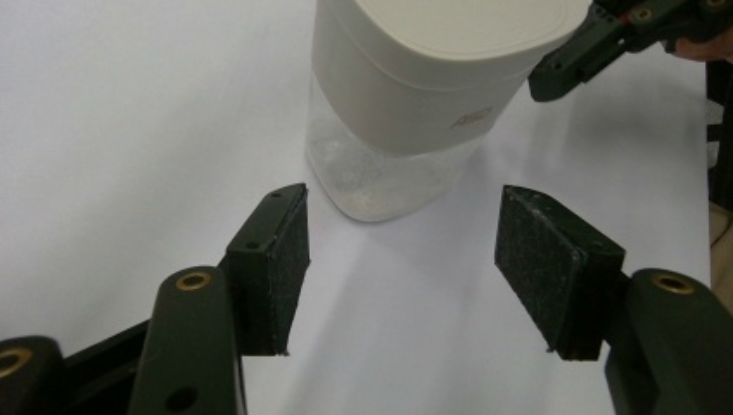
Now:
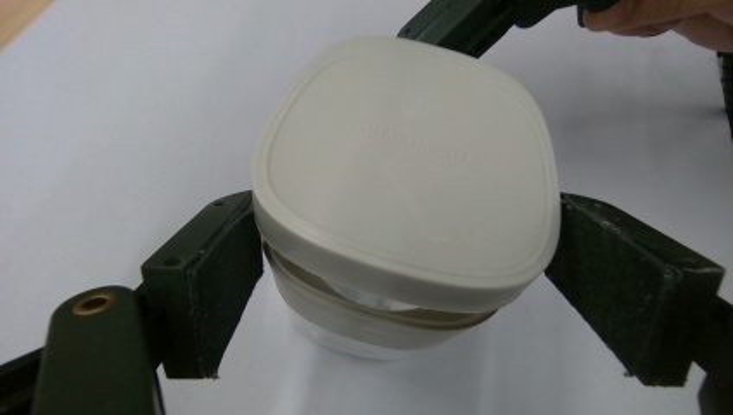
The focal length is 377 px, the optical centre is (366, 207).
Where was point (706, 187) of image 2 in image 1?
[674, 134]
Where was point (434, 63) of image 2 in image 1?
out of view
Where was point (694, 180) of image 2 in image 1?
[665, 127]
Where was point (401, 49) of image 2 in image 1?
out of view
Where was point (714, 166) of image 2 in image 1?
[684, 121]
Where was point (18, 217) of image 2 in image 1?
[66, 22]
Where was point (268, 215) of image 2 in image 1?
moved
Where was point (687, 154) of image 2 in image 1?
[662, 107]
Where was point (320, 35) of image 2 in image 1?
out of view
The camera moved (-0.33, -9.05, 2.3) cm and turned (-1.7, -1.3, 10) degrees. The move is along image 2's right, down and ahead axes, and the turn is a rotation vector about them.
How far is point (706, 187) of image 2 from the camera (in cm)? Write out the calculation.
In image 1: (674, 134)
Lens distortion: small
Corrected for the turn = (674, 134) rotated by (1.7, 1.3, -10) degrees = (672, 66)
Disparity in y = 66 - 187 = -121 px
Pixels from centre = 66 - 207 = -141 px
Depth = (focal length · move down - pixels from centre · move ahead) / disparity = (377 · (-9.05) - (-141) · 2.3) / (-121) = (-3411.85 - (-324.3)) / (-121) = -3087.55 / (-121) = 25.5 cm
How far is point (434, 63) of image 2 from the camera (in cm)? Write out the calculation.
In image 1: out of view, so can't triangulate
Depth by eye ≈ 9.9 cm
